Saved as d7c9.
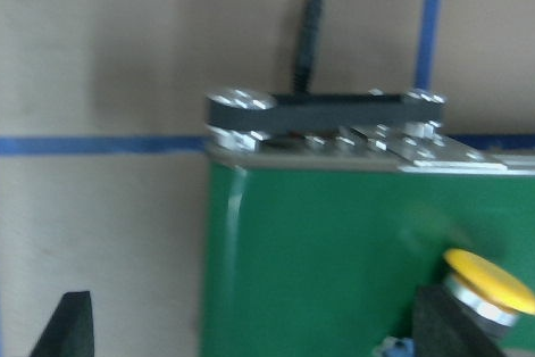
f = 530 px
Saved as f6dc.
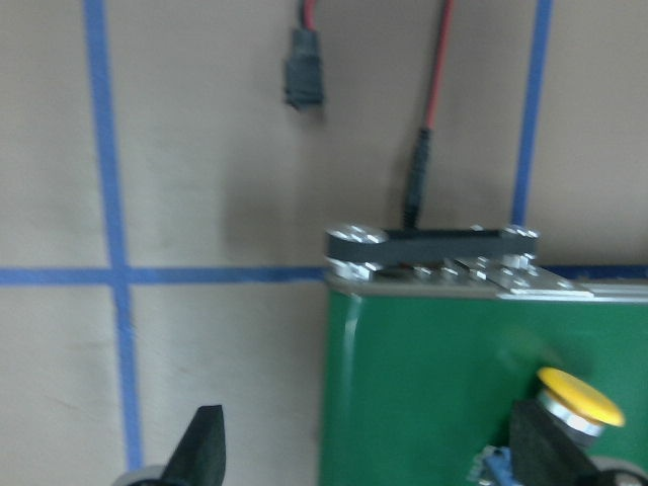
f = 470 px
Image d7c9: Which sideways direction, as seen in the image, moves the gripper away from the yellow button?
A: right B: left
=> B
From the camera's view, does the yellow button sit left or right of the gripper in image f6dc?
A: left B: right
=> B
